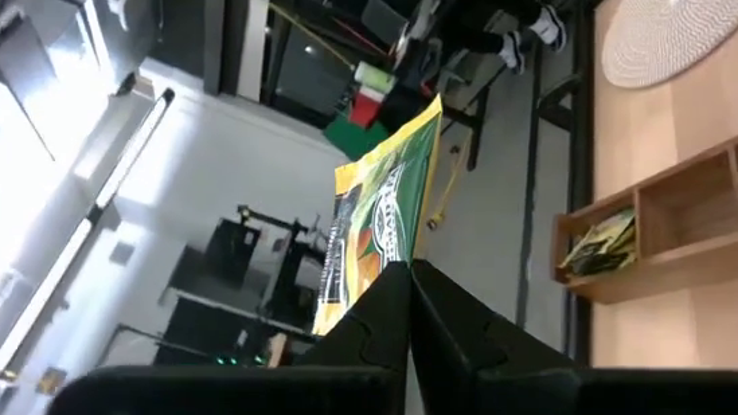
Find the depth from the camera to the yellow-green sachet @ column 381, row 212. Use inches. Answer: 5.0
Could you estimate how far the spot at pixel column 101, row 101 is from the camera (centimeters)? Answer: 337.3
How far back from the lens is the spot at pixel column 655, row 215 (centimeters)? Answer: 35.7
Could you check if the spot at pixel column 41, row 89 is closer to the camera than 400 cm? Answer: yep
